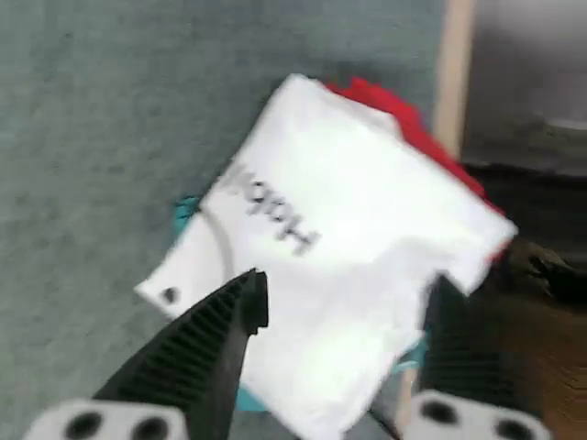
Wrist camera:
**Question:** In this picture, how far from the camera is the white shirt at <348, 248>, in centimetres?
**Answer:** 24.2 cm

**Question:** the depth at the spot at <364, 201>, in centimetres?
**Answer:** 24.0 cm

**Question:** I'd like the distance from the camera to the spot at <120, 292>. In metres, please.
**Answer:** 0.311 m

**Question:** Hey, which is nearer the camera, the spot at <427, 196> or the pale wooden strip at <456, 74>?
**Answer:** the spot at <427, 196>

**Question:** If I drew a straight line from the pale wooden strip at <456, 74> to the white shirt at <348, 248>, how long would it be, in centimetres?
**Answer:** 14.5 cm

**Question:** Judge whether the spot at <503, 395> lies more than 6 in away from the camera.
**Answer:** no

